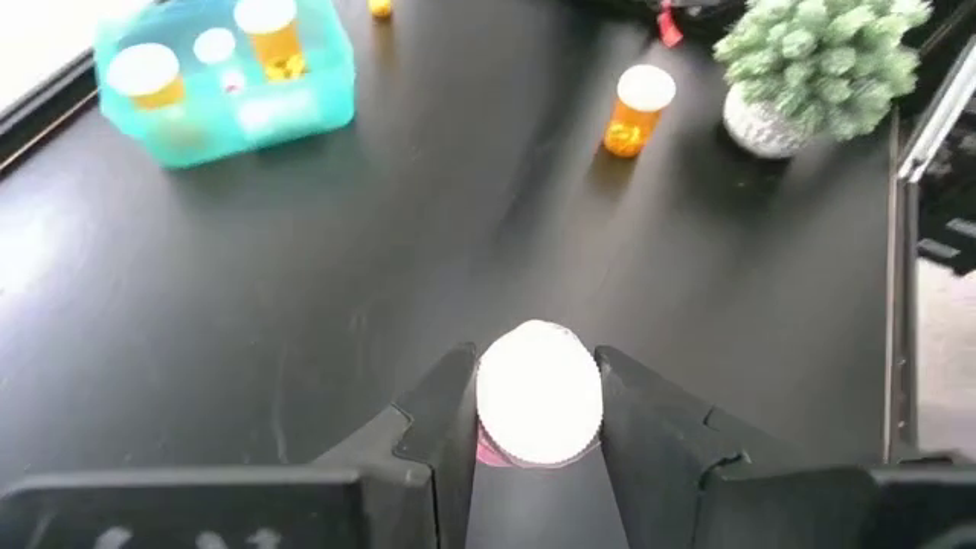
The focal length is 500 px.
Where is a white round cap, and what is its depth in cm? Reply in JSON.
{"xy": [645, 84], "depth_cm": 40.6}
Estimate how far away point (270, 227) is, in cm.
38.7
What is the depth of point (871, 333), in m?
0.39
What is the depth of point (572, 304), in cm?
37.6
